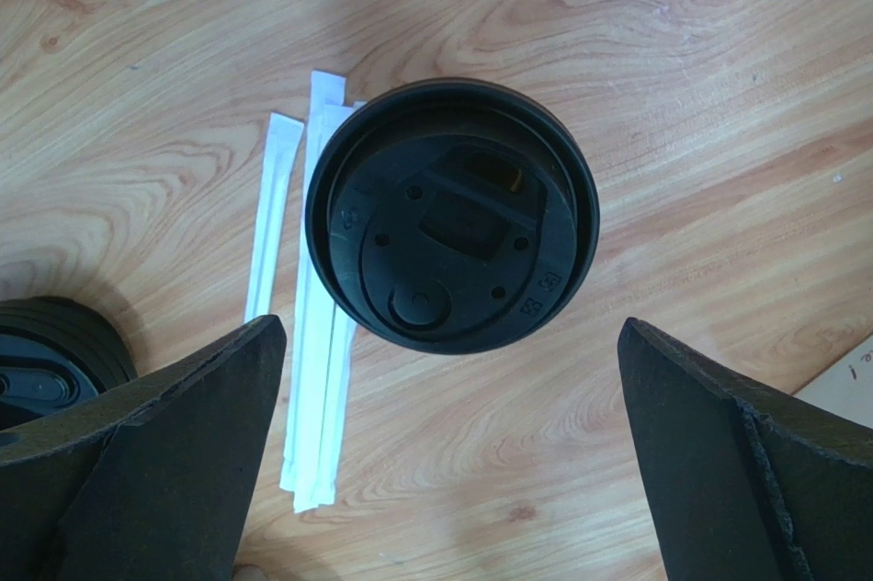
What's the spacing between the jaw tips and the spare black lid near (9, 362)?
roughly 255 millimetres
